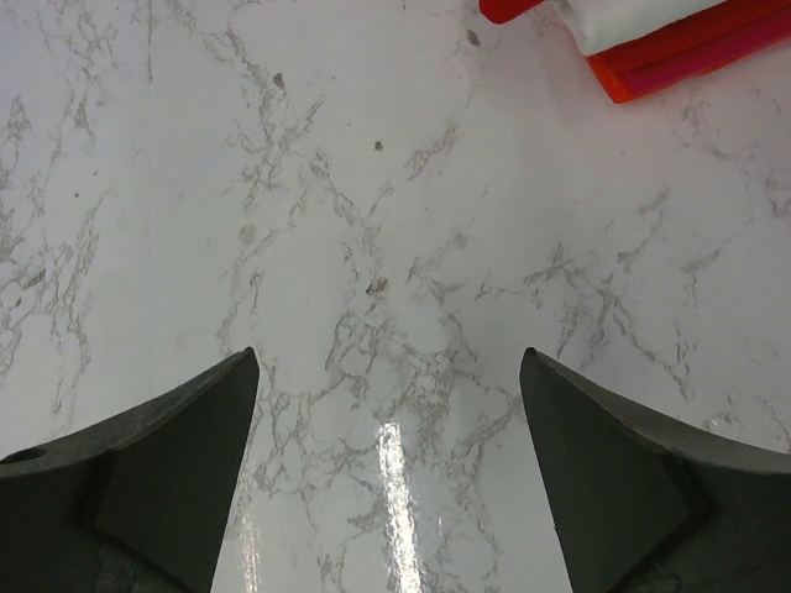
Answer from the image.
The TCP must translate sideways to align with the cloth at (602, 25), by 7 centimetres right.
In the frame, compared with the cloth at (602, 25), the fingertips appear lower.
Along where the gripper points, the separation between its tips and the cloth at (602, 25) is 9 centimetres.
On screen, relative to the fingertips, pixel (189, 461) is lower.
